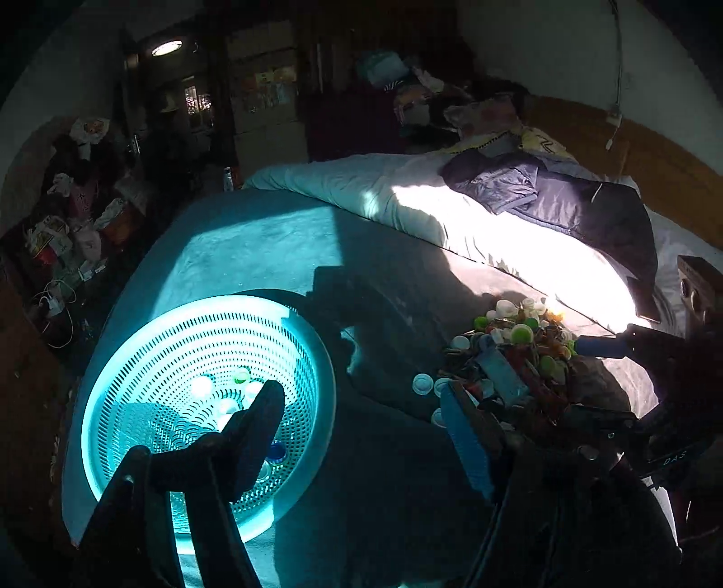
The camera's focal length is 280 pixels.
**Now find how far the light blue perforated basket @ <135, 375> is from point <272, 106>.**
They're about 1644 mm apart.

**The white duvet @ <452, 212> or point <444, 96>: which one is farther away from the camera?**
My answer is point <444, 96>.

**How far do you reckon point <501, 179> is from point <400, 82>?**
1368 mm or so.

